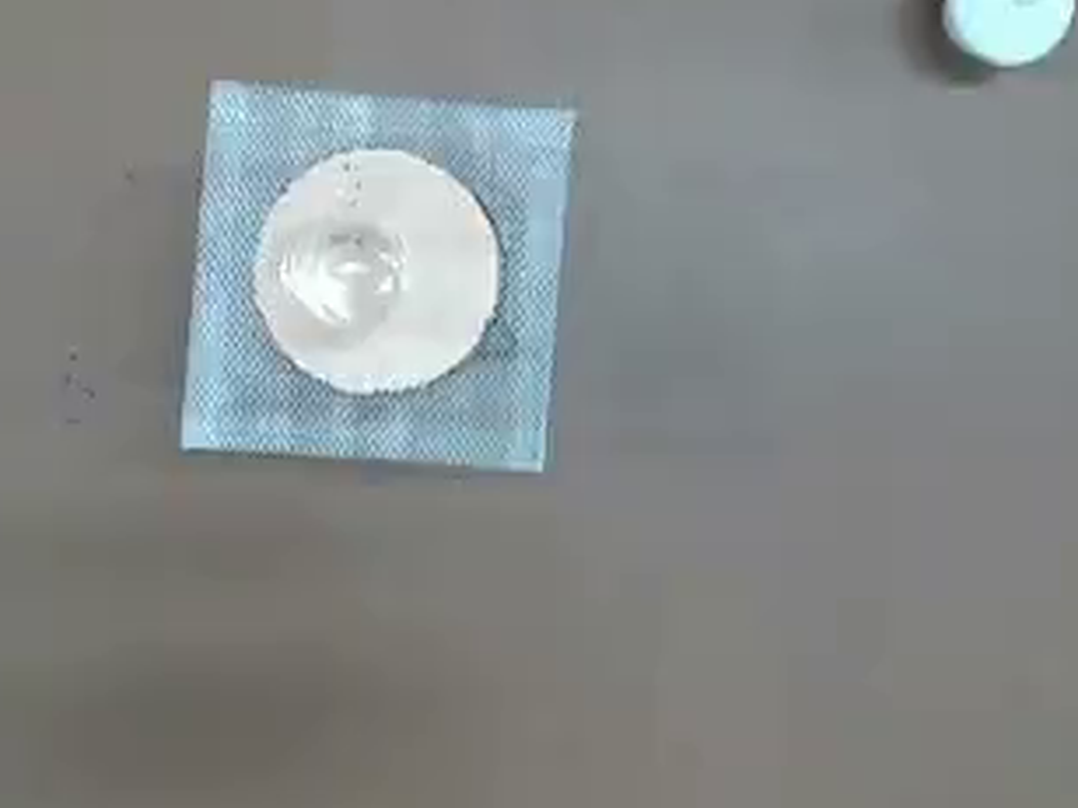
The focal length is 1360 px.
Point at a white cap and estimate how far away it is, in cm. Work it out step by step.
Position in the image: (1009, 8)
Edges: (946, 0), (1072, 0)
Size in the image = 1072 - 946 = 126 px
Actual size ≈ 5.1 cm
Depth = focal length * actual size / size in the image = 1360 * 5.1 / 126 = 55.0 cm
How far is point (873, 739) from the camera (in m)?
0.606
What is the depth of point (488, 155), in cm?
46.4
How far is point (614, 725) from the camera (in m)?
0.606
